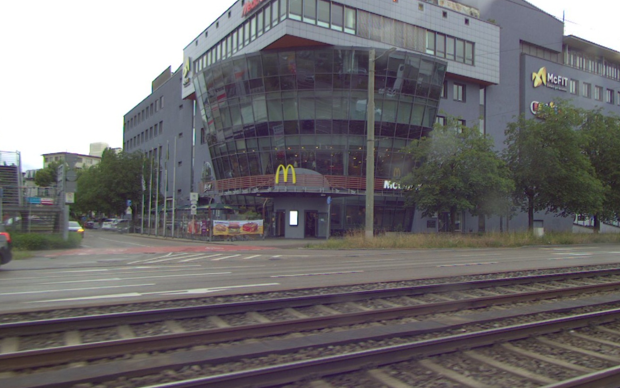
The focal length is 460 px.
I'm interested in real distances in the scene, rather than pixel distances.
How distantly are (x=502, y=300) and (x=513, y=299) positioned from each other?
18cm

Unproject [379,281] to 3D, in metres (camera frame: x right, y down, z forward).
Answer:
(1.42, 1.71, 9.36)

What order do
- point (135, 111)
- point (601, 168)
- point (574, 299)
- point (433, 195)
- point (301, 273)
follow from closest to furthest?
point (574, 299) < point (301, 273) < point (433, 195) < point (601, 168) < point (135, 111)

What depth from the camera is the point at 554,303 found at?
7.21 metres

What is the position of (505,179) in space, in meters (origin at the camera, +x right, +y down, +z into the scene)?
(12.17, -0.84, 28.77)

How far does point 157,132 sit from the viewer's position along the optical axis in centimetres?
6792

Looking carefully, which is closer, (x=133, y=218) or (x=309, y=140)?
(x=309, y=140)

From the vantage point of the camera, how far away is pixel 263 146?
139 feet

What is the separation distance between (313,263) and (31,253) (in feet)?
44.8

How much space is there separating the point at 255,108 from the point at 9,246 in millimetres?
28682

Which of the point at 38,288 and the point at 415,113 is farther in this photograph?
the point at 415,113

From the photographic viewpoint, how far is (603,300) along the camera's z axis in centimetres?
781

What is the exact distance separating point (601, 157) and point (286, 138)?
85.5ft

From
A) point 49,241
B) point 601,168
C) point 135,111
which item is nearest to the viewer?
point 49,241

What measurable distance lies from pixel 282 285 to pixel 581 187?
3080 centimetres

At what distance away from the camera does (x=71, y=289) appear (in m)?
9.17

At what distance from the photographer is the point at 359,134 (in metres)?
40.1

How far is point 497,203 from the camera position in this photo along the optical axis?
28509 millimetres

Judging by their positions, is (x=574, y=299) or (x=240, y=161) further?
(x=240, y=161)

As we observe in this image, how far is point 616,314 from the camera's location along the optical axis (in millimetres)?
6709

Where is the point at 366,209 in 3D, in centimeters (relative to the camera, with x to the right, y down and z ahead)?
(335, 91, 2752)

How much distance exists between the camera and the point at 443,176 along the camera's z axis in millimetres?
29520

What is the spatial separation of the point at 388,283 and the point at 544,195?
28570 mm
